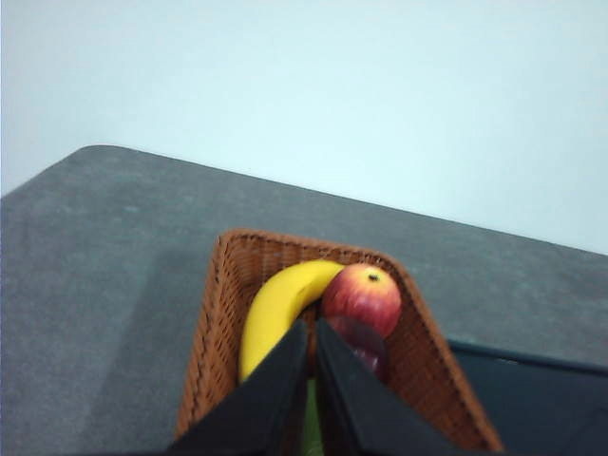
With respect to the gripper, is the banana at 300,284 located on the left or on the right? left
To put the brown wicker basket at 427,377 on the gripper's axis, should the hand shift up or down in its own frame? down
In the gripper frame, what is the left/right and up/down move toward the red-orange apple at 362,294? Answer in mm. right 42, then down 110
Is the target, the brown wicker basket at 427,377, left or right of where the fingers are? right
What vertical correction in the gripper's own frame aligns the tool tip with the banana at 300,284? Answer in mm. down 114
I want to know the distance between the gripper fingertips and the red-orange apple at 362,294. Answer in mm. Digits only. 249
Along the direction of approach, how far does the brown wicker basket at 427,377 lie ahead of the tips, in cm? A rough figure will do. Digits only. 17
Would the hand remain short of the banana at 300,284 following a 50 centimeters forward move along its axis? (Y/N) N
